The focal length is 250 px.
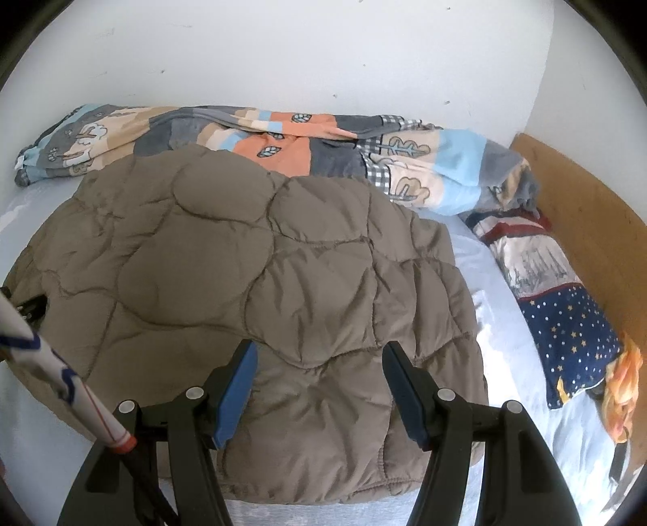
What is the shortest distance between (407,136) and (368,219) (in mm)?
468

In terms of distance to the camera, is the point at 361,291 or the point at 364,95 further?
the point at 364,95

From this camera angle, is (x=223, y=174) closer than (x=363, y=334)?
No

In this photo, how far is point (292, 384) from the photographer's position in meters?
0.141

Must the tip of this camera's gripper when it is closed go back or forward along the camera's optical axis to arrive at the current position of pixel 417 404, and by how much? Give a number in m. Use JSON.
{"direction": "back", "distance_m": 0.057}

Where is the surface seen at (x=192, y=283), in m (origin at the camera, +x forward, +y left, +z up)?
(0.146, 0.082, -0.003)

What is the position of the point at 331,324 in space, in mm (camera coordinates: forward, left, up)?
(168, -8, -31)

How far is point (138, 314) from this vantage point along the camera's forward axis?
122 mm

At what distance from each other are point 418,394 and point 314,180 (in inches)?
8.49

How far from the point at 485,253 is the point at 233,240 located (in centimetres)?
59.7

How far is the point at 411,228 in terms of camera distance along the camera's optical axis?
0.858ft

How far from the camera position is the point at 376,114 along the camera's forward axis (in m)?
0.788

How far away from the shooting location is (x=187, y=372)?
116 millimetres

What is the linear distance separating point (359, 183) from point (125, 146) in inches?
22.60

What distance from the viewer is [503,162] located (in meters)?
0.442

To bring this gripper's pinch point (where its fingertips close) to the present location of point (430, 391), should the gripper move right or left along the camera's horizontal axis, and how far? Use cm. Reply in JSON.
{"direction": "right", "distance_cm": 3.9}

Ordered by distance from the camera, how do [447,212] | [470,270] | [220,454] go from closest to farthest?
[220,454] < [470,270] < [447,212]

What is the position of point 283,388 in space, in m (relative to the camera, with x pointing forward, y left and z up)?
(0.138, 0.021, -0.065)

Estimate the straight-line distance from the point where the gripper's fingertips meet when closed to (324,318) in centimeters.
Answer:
4.0

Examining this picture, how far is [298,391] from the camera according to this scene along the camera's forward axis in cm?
14.0

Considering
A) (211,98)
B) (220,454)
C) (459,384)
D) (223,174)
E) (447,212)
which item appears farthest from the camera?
(211,98)

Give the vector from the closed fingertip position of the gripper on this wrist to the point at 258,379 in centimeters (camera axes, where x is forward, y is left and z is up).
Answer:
(0.6, 3.7, -2.2)

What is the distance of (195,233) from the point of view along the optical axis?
0.169 meters

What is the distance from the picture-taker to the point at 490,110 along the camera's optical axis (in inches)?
27.51

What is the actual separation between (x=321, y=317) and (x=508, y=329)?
386mm

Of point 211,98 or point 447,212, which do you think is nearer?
point 447,212

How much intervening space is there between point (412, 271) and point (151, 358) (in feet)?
0.738
